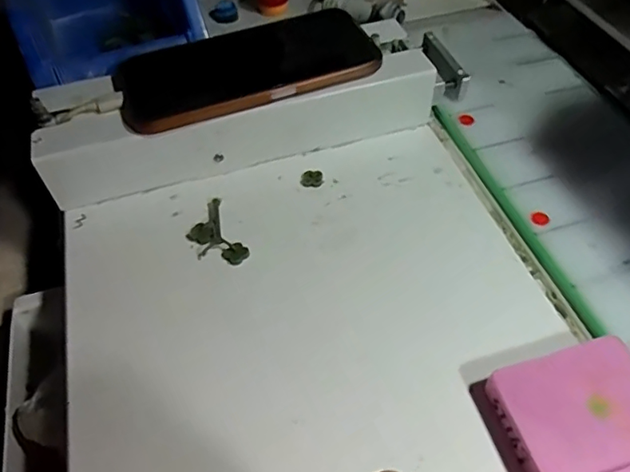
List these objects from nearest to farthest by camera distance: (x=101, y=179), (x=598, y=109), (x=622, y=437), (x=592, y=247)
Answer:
(x=622, y=437) → (x=592, y=247) → (x=101, y=179) → (x=598, y=109)

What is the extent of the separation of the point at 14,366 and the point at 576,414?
317mm

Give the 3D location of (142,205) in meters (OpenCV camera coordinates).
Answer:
(-0.111, -0.020, 0.345)

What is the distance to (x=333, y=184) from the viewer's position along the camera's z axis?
1.147ft

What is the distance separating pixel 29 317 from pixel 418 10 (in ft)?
1.383

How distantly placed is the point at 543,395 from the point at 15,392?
0.293 meters

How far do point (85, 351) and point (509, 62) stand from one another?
359 millimetres

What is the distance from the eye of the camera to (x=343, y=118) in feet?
1.168

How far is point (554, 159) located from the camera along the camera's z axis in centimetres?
34.6

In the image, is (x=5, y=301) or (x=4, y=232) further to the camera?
(x=4, y=232)

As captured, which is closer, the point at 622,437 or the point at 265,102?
the point at 622,437

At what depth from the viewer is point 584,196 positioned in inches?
12.84

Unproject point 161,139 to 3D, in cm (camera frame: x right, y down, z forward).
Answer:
(-9.2, -5.8, 32.2)

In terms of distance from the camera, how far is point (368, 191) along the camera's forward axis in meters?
0.343

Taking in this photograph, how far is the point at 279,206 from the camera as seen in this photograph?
0.337 m

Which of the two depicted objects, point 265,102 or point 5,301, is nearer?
point 265,102

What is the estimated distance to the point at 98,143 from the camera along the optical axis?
0.317 metres

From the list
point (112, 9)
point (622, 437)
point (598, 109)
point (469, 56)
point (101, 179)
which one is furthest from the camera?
point (112, 9)

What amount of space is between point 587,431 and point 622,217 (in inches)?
5.74

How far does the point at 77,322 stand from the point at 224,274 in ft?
0.269

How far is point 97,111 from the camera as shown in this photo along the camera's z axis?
33.1cm

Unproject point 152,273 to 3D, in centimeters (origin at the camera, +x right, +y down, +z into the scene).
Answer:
(-9.4, 2.2, 31.1)

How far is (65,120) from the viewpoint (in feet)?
1.100
